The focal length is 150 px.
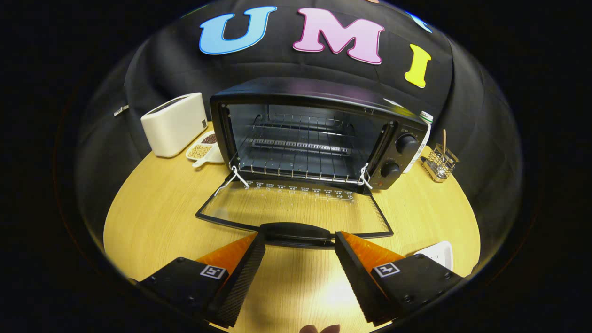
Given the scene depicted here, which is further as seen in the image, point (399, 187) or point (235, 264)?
point (399, 187)

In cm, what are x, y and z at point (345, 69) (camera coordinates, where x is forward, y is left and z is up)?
(47.8, -19.1, 44.9)

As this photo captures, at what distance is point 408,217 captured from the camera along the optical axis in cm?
24.8

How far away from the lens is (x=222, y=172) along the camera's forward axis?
1.078ft

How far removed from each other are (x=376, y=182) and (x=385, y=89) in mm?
556

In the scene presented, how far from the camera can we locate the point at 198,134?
1.396 ft

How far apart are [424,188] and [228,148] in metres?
0.487

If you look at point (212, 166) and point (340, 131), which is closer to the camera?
point (212, 166)

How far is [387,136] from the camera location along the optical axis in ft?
0.695

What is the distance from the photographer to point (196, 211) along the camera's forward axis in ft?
0.826

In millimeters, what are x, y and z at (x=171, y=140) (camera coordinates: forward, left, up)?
(312, 340, 86)

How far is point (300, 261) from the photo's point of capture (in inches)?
7.76

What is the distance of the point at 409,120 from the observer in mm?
176

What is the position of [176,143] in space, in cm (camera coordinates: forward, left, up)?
(33.4, 33.9, 8.0)

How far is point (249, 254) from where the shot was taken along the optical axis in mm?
95

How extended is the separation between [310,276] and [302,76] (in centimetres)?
68.2

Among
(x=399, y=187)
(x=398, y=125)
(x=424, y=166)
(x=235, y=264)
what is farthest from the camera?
(x=424, y=166)

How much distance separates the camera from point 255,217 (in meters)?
0.255

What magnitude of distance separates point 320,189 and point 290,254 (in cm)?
15.5

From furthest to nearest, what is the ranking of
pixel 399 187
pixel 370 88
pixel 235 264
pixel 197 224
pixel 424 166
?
pixel 370 88
pixel 424 166
pixel 399 187
pixel 197 224
pixel 235 264

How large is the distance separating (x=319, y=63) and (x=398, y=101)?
42.7 centimetres

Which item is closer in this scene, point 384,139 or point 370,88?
point 384,139

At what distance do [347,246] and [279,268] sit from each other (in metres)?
0.150
